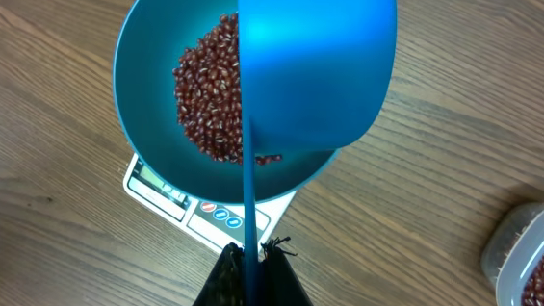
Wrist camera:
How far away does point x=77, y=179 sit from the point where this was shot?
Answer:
About 33.2 cm.
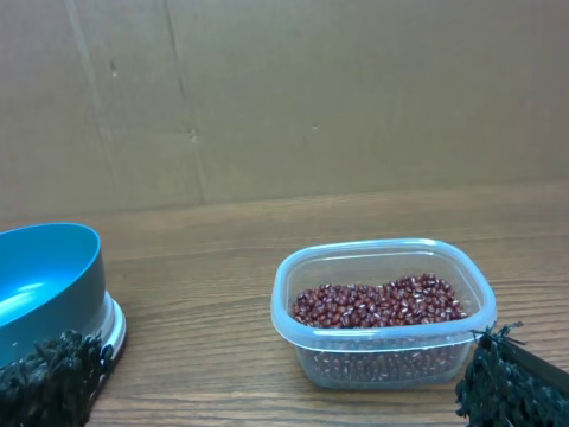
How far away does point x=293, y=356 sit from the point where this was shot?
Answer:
About 32.8 cm.
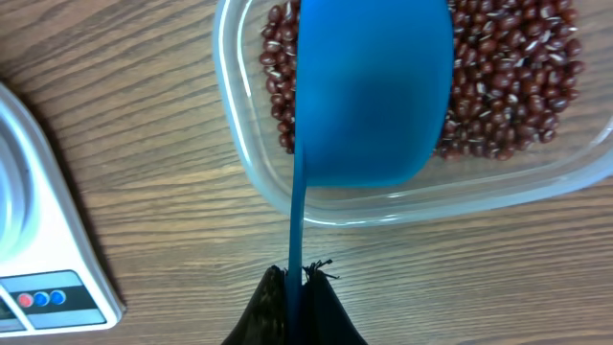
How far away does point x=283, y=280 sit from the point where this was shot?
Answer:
About 8.0 cm.
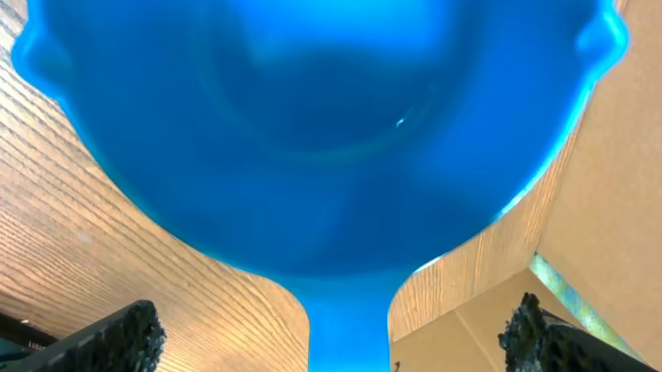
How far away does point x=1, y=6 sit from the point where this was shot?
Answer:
About 22.2 cm.
